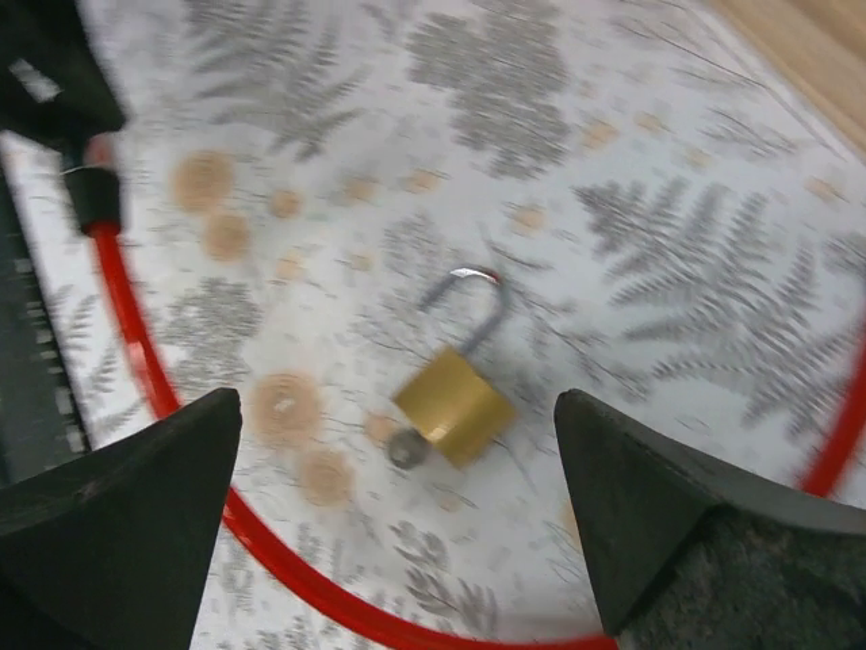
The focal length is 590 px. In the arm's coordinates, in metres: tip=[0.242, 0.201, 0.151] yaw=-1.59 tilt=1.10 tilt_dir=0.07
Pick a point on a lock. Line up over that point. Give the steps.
Lock: pixel (448, 400)
Spot straight below the gripper: (446, 429)
Offset right in the picture ≈ 0.001 m
Offset up in the picture ≈ 0.014 m
Picture right, in the arm's axes = (cos(yaw), sin(yaw)) = (cos(-1.59), sin(-1.59)) = (-0.019, -1.000)
Picture up, in the arm's axes = (-sin(yaw), cos(yaw)) = (1.000, -0.019)
Move = offset right × picture right + offset up × picture up = 0.001 × (-0.019, -1.000) + 0.014 × (1.000, -0.019) = (0.014, -0.001) m
Target = tip + move = (0.242, 0.201) + (0.014, -0.001) = (0.256, 0.200) m
Length of the move = √(0.014² + (-0.001)²) = 0.014 m
Already lined up (within 0.02 m)? 0.014 < 0.02, so yes
